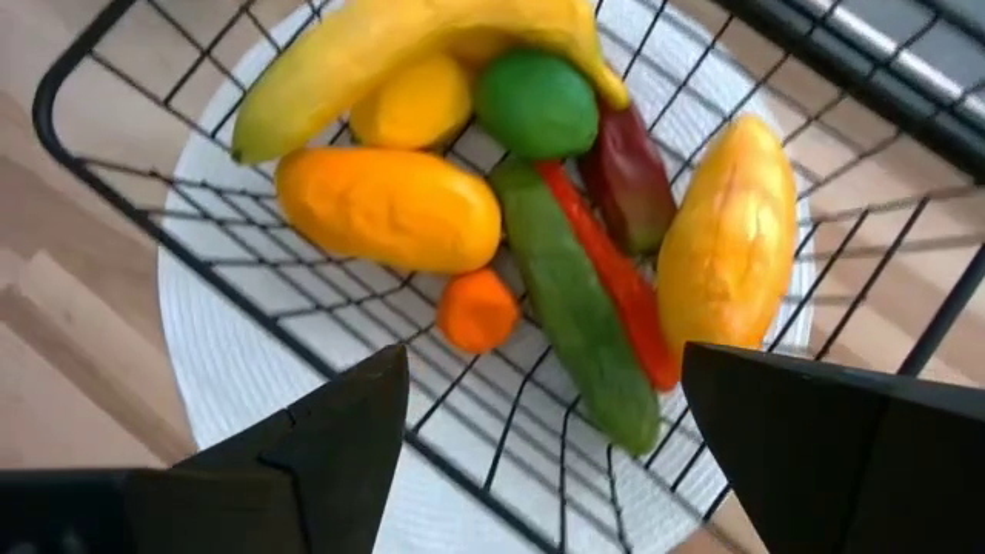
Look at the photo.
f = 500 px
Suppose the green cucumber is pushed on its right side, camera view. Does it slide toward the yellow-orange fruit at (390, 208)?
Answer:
yes
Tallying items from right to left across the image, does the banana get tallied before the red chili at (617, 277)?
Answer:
no
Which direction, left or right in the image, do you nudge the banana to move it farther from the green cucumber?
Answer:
left
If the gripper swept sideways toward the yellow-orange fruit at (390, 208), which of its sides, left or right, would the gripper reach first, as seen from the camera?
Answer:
right
